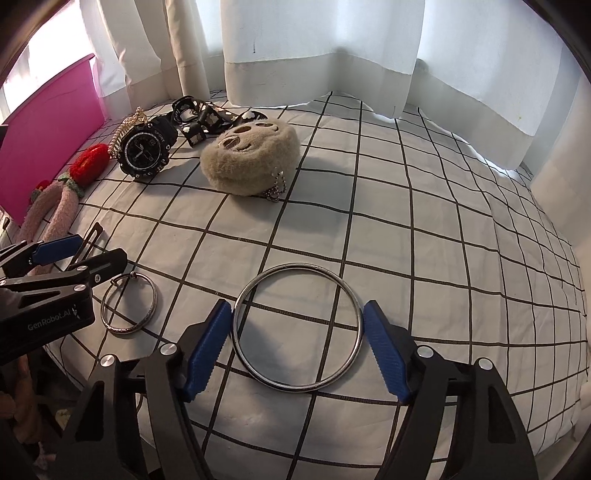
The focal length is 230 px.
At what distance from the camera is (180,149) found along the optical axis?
0.676ft

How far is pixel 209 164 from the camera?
0.135 m

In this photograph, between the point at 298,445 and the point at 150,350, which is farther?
the point at 150,350

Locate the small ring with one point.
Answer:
(153, 299)

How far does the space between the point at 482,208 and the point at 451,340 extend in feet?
0.456

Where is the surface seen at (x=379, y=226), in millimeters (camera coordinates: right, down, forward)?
(58, -17, 150)

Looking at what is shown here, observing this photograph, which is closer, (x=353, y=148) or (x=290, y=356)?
(x=290, y=356)

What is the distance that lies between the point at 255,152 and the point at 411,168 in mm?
146

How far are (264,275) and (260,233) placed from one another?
0.031 metres

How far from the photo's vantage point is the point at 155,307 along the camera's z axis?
0.393 feet

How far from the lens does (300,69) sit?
0.205 meters

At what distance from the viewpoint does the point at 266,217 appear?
154 mm

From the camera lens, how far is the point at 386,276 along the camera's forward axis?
0.132m

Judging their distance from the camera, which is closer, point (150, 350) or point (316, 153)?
point (150, 350)

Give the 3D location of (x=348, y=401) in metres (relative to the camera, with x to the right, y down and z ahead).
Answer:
(0.027, 0.076, 0.096)

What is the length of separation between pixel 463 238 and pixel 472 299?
0.051m

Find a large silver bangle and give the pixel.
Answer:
[299,265]

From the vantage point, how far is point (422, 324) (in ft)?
0.378

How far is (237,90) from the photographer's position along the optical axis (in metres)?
0.228
